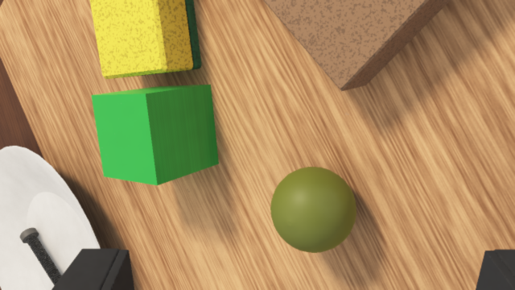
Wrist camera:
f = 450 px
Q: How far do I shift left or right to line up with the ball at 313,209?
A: right by 1.2 cm
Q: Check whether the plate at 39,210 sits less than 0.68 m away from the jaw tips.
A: yes
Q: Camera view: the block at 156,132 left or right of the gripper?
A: left
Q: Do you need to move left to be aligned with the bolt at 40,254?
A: yes
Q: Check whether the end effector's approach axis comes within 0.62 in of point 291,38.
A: no
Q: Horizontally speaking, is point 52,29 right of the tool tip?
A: no
